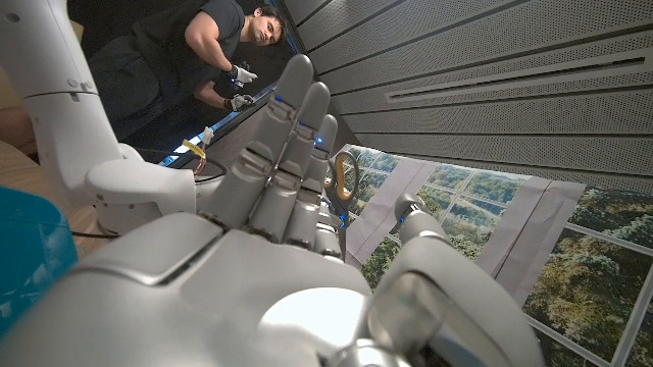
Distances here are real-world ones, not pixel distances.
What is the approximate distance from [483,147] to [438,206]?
106.1 cm

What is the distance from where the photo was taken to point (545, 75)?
39.67 inches

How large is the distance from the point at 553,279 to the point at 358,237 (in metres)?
0.458

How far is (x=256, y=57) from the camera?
1.879 meters

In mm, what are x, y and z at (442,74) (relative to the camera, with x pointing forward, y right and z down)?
(1328, 652, -629)

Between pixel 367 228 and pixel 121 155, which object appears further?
pixel 367 228

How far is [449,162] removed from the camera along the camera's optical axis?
169.0 centimetres

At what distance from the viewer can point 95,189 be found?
23.8cm

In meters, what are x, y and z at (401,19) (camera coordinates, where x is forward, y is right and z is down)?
(1.305, 0.406, -0.911)

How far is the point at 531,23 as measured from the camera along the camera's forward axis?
939mm

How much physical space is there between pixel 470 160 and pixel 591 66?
705mm

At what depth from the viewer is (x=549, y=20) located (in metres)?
0.900

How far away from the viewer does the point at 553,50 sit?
37.08 inches

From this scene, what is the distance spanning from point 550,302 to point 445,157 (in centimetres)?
141.4

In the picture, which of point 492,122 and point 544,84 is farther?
point 492,122

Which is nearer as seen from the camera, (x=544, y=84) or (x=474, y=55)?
(x=544, y=84)

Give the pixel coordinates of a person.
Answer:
[194, 51]

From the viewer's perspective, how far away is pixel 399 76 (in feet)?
5.052
